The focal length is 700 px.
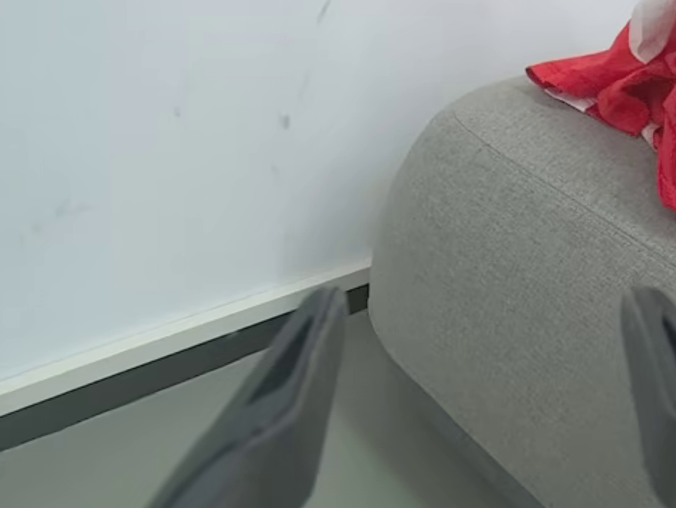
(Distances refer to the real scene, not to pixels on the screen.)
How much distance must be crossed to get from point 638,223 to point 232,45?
0.333m

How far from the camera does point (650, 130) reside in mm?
457

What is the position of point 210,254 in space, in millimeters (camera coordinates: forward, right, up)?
(643, -108, -1)

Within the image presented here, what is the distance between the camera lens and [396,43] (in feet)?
2.101

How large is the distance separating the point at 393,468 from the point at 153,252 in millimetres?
283

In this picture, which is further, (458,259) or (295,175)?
(295,175)

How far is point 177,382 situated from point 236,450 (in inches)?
24.77

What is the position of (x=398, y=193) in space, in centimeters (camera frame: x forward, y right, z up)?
(55.3, 5.0, 4.8)

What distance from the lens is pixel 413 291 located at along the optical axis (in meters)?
0.543

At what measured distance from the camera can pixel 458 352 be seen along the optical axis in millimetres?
514

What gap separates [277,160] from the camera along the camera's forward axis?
0.633m

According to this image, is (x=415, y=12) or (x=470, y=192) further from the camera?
(x=415, y=12)

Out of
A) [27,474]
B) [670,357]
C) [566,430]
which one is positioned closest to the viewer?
[670,357]

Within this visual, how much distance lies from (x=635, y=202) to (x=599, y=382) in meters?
0.119

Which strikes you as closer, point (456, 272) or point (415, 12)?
point (456, 272)

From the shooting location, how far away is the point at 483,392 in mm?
502

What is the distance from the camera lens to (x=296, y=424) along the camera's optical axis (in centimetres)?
9.1

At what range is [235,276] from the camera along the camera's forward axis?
0.672 m

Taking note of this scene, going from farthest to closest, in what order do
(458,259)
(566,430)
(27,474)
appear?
(27,474) > (458,259) > (566,430)

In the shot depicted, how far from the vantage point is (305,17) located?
57.6cm

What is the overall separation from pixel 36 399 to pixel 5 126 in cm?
22.5

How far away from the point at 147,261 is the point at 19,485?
204 millimetres

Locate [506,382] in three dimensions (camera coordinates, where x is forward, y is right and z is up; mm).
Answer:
(478, 121, -92)
